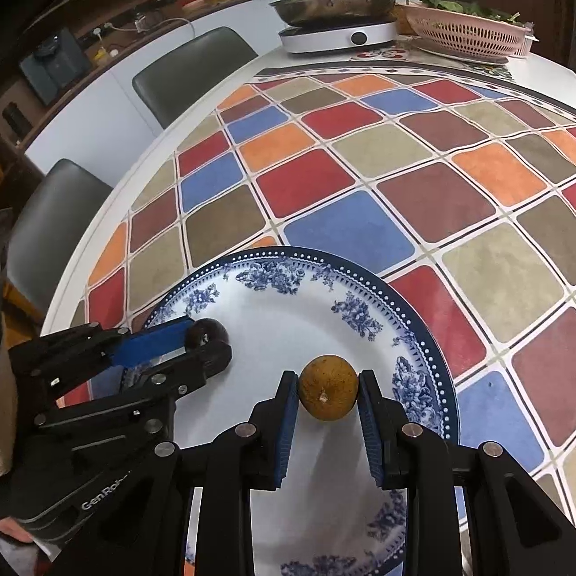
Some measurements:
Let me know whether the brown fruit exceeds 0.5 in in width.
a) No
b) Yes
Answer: b
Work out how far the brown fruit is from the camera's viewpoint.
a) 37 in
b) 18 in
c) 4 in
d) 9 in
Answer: c
